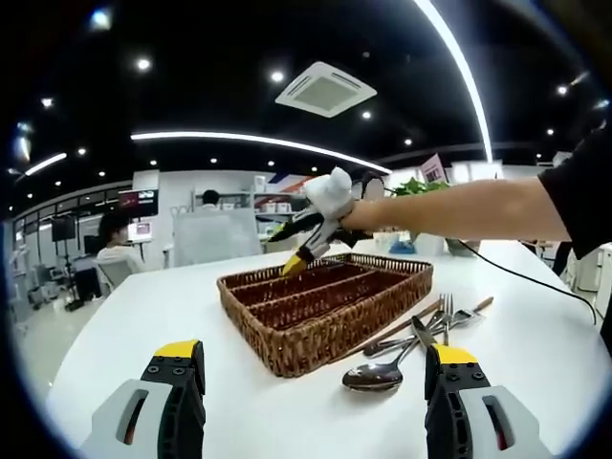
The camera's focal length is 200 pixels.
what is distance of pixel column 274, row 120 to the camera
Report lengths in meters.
Approximately 2.804 m
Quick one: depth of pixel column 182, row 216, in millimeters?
Approximately 838 mm
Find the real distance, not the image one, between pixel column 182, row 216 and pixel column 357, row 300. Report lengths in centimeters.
Approximately 93.5 cm
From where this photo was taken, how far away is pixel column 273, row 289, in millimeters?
Approximately 329 mm
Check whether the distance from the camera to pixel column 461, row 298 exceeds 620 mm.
No
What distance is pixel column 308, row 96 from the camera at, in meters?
Approximately 1.972 m
